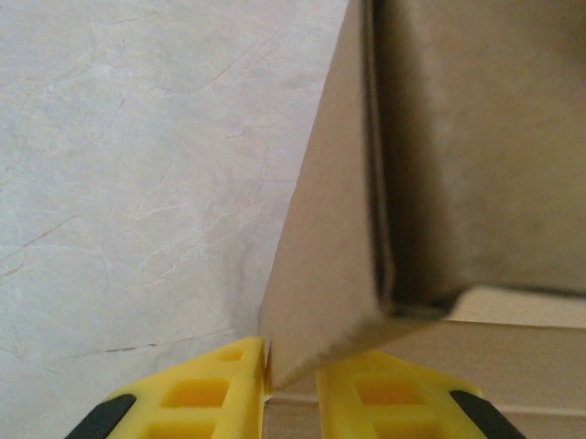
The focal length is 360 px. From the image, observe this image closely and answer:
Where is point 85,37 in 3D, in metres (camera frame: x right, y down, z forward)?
(-0.117, -0.106, 0.206)

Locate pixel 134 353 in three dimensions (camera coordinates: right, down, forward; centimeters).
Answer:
(-5.8, 5.0, 13.5)

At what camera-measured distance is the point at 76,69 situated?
0.632 ft

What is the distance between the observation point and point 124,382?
0.130 metres

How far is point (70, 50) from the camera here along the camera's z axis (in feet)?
0.651

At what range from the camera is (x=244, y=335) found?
151 millimetres

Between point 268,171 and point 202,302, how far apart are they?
0.080 m

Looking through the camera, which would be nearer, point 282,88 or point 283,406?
point 283,406

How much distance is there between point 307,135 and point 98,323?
14.9 cm

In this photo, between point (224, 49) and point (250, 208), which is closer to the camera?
point (250, 208)

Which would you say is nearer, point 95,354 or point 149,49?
point 95,354

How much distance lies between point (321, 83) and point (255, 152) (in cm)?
8.5

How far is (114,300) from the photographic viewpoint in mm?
143

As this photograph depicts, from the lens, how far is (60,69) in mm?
190

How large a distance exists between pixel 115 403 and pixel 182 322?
0.286 ft

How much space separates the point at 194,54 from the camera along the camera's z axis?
0.226 metres

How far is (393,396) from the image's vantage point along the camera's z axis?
70mm

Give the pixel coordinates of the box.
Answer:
[334,238]
